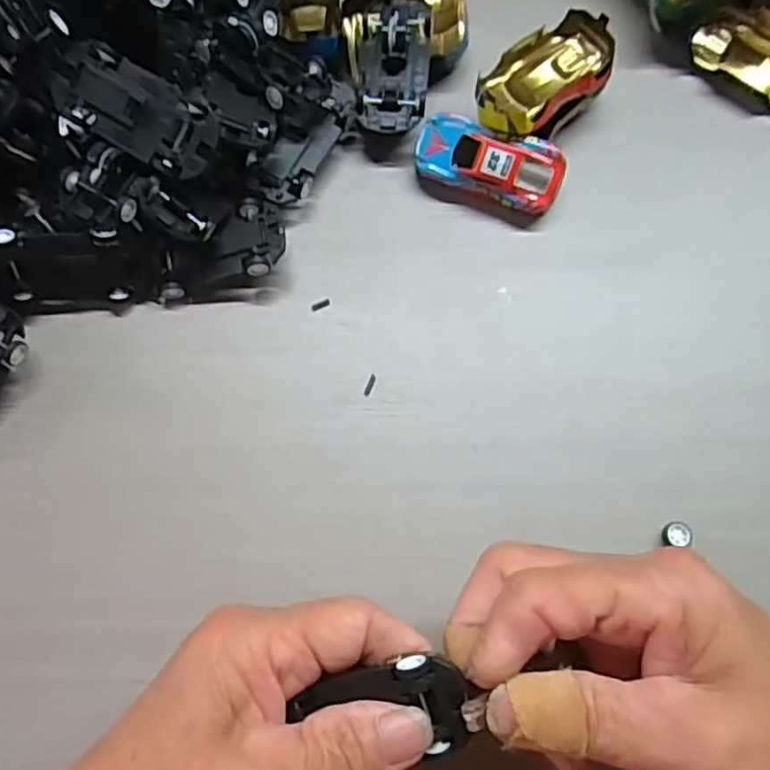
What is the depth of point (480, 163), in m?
0.286
